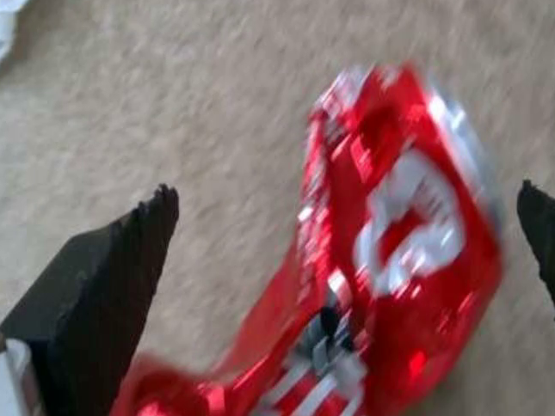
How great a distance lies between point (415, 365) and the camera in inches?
4.60

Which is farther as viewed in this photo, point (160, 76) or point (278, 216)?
point (160, 76)

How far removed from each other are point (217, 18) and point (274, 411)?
0.144 metres

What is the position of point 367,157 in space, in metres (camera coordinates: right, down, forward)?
(0.026, -0.011, 0.121)

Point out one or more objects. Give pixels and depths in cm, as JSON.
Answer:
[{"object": "crushed red can", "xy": [403, 239], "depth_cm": 11.8}]

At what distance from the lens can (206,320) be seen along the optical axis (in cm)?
16.7

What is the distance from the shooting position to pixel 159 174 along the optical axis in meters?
0.190

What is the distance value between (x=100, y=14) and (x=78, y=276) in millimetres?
170

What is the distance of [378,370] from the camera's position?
0.404 feet

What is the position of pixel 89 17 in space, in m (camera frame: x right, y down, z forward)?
(-0.096, -0.073, 0.224)

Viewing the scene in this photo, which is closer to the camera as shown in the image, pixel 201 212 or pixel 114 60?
pixel 201 212

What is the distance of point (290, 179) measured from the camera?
0.172 metres

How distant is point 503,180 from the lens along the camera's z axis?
148 millimetres

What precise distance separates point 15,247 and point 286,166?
12.6cm

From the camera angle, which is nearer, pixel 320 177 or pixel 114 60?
pixel 320 177

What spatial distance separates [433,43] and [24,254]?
0.191 metres

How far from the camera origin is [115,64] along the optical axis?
0.212m

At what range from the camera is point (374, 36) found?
0.583 feet
